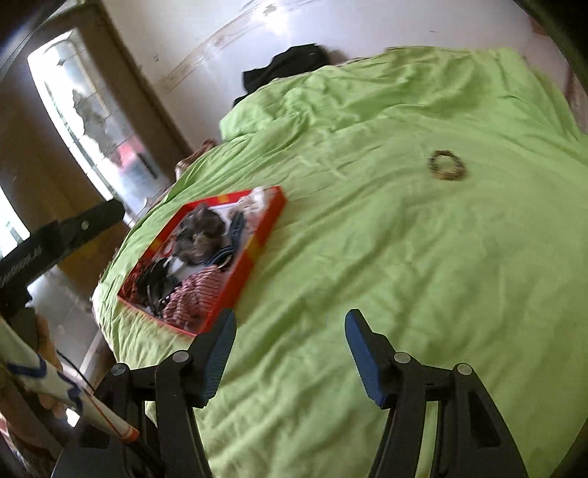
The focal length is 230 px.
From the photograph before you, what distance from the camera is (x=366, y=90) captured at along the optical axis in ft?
1.383

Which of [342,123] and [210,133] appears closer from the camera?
[342,123]

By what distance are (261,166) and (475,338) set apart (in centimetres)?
53.6

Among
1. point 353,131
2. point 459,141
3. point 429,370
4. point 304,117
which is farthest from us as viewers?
point 304,117

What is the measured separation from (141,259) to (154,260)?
0.036m

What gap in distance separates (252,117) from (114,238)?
2.896 ft

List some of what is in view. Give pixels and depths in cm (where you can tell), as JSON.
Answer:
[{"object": "tray", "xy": [257, 243], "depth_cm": 30.4}, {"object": "lone bracelet", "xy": [447, 169]}]

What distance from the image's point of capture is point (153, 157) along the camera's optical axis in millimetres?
1012

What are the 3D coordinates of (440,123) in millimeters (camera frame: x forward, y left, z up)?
(348, -323, 283)

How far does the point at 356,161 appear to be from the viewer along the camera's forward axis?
375 mm

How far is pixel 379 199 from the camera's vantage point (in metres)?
0.279

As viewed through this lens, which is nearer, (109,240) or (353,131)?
(353,131)

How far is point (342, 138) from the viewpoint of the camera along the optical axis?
451 millimetres

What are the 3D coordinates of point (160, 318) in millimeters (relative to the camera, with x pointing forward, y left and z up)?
(285, 193, -95)

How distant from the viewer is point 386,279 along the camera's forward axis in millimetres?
206

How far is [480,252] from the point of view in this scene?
0.171 metres

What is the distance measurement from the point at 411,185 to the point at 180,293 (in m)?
0.347

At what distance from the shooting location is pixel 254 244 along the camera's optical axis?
0.978ft
